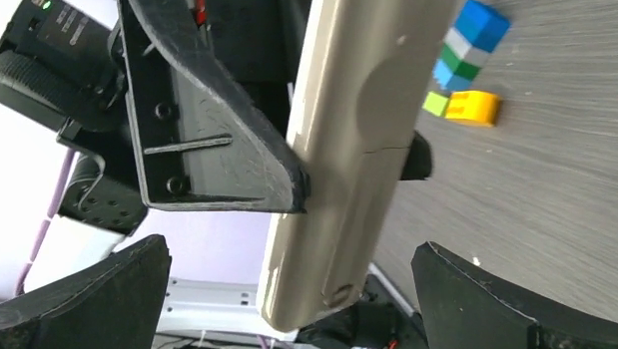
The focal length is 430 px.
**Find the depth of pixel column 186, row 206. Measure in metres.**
0.157

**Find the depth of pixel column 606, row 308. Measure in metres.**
0.331

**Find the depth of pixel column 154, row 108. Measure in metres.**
0.170

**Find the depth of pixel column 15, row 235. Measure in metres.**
0.729

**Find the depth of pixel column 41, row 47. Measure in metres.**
0.222

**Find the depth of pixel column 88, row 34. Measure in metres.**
0.234

